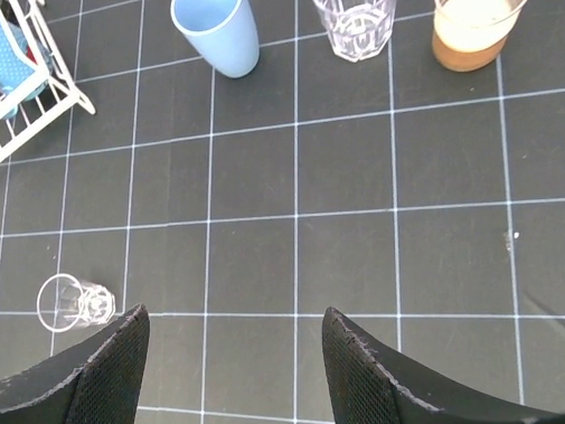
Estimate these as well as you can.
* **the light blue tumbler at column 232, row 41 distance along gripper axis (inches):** 15.2
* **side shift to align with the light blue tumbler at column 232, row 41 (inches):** left: 0.4
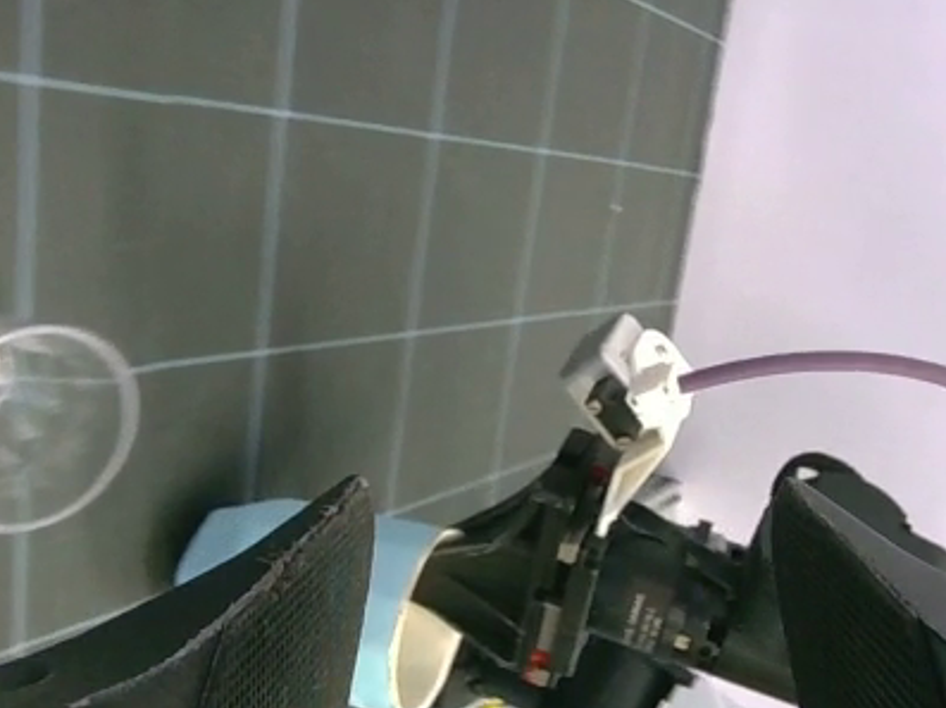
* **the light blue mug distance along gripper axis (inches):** 2.7
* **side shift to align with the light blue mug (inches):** left: 2.8
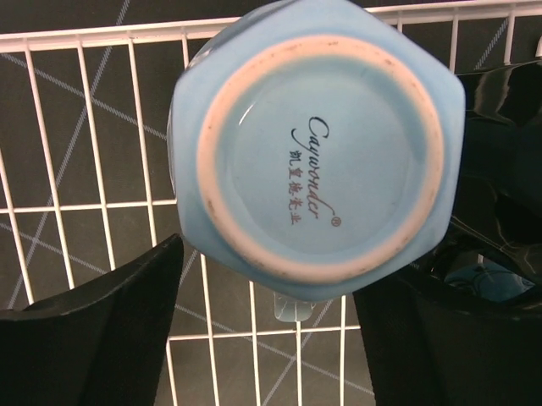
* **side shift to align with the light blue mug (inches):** right: 0.5
